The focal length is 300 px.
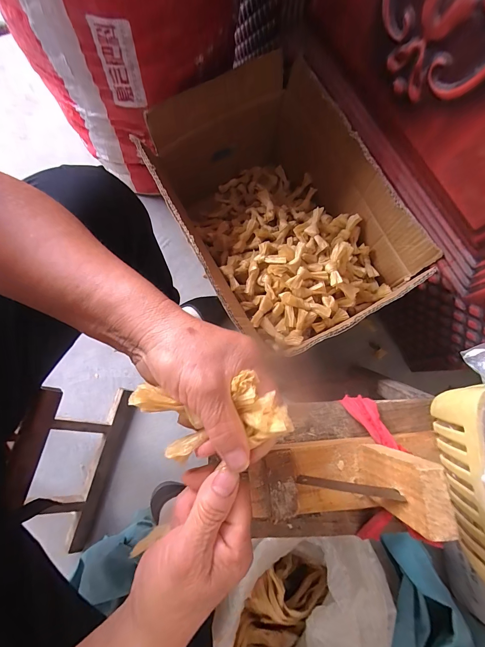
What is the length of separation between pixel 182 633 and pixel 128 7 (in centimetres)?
61.7

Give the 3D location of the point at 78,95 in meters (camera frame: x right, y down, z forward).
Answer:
(-0.278, -0.386, 0.515)

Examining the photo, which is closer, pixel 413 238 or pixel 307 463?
pixel 307 463

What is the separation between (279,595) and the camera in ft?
1.53

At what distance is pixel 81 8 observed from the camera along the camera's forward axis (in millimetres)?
370

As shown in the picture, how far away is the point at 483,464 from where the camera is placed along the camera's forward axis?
21.5 cm

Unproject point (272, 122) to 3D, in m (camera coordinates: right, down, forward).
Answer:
(0.060, -0.407, 0.615)

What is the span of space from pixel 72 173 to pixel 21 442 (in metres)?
0.33

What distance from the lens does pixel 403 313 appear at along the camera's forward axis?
0.60 metres

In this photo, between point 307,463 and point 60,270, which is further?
point 307,463

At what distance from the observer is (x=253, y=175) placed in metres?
0.72

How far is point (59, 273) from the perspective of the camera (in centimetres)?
21.5

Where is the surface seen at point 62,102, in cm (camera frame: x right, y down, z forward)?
(-34.5, -42.3, 58.0)

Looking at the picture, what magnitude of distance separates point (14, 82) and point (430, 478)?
123.5 cm

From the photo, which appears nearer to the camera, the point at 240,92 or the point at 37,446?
the point at 37,446

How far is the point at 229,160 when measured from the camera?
0.67 metres

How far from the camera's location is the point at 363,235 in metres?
0.56

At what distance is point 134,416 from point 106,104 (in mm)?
587

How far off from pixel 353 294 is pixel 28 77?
1.00 meters

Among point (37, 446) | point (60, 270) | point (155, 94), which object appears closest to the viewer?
point (60, 270)

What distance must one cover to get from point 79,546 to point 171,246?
2.148ft

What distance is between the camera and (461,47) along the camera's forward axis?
303 millimetres

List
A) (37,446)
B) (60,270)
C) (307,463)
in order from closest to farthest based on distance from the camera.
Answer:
(60,270) < (307,463) < (37,446)
